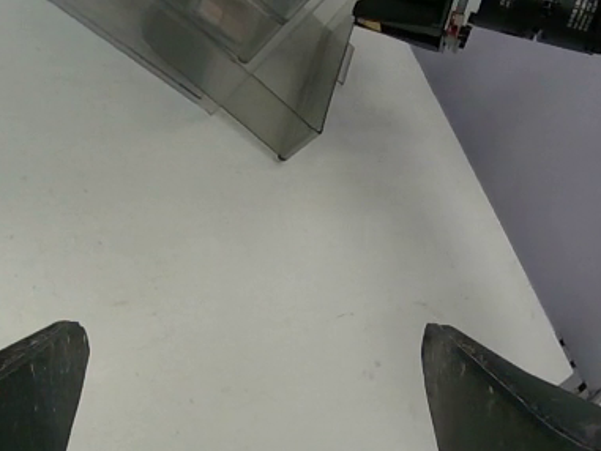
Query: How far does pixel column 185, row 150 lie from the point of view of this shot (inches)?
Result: about 19.5 inches
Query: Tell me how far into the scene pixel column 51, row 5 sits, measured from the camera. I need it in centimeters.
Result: about 47.2 centimeters
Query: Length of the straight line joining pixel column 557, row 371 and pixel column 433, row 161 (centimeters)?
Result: about 28.7 centimeters
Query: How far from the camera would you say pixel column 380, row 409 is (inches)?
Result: about 20.0 inches
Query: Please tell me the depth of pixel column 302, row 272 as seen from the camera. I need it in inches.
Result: about 20.5 inches
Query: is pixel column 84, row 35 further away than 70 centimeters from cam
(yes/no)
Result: no
